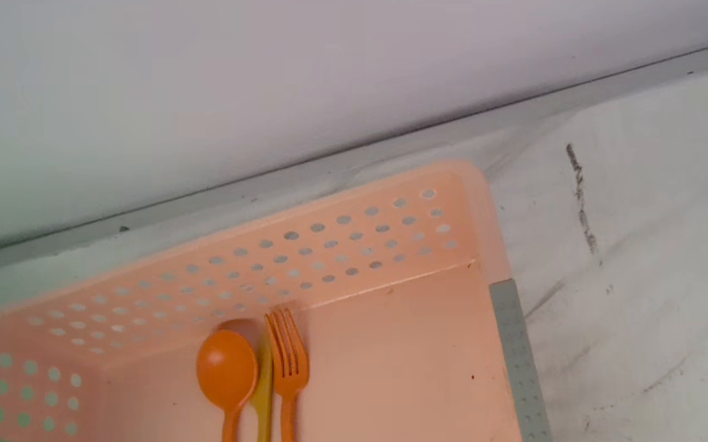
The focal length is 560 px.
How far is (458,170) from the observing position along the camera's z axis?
0.275 m

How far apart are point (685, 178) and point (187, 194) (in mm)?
353

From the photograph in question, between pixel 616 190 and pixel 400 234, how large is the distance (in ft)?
0.428

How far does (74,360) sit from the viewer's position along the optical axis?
14.88 inches

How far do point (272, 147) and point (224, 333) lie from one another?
142 mm

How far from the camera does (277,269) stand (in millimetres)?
326

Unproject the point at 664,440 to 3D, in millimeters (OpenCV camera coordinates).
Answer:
(152, 100, 250)

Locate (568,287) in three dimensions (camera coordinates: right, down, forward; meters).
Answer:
(0.121, 0.035, 0.304)

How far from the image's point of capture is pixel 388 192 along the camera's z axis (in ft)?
0.941

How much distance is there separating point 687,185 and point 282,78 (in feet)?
0.819

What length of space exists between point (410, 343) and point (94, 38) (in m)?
0.242

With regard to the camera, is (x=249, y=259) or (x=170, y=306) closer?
(x=249, y=259)

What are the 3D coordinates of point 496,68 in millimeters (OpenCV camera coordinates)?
(93, -90, 373)

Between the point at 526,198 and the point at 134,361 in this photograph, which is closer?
the point at 526,198

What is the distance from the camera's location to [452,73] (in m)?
0.375

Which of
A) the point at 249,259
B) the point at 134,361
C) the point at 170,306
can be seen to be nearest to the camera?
the point at 249,259

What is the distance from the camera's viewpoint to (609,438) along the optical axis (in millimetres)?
259

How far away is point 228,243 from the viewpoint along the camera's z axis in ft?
1.011

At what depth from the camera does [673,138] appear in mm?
323

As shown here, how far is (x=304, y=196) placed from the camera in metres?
0.409

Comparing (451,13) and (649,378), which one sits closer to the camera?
(649,378)

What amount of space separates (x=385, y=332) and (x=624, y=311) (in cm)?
13.4

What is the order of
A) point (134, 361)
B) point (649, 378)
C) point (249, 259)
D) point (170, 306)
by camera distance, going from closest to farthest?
point (649, 378) → point (249, 259) → point (170, 306) → point (134, 361)
